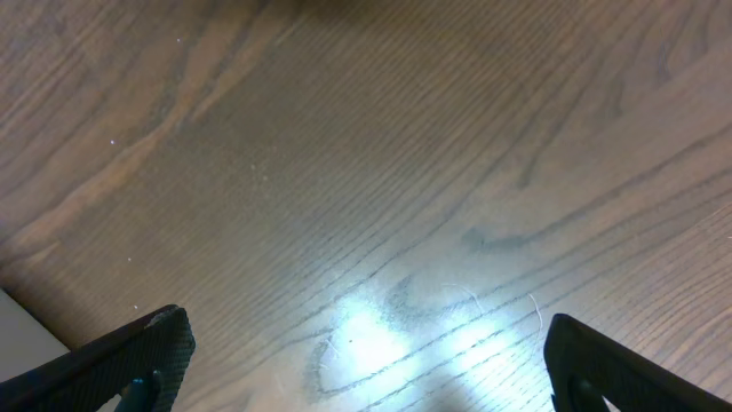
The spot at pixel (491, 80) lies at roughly 9.6 in from the camera.
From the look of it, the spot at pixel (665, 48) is 9.4 in from the camera.
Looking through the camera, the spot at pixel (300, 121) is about 10.0 in away.
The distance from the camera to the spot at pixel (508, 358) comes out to 11.2 in.
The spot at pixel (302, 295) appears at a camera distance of 10.9 in.
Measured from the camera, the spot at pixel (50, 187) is 10.5 in away.
